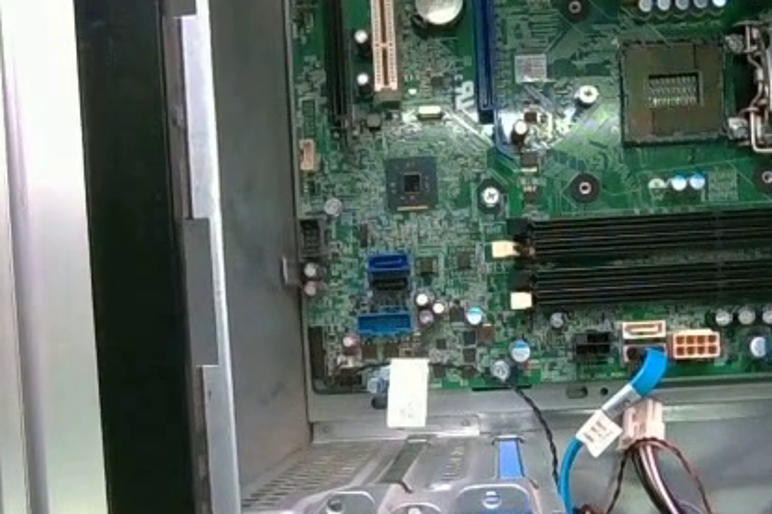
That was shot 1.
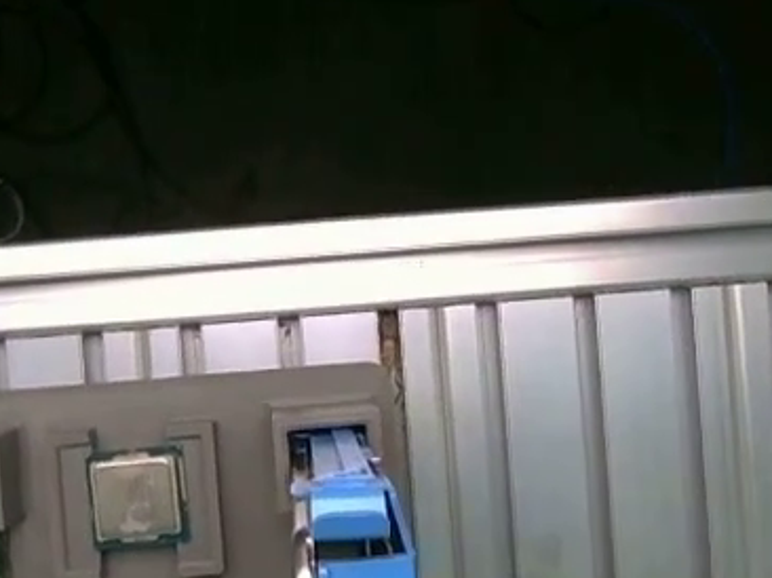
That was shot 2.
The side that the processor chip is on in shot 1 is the right.
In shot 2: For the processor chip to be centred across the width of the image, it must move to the right.
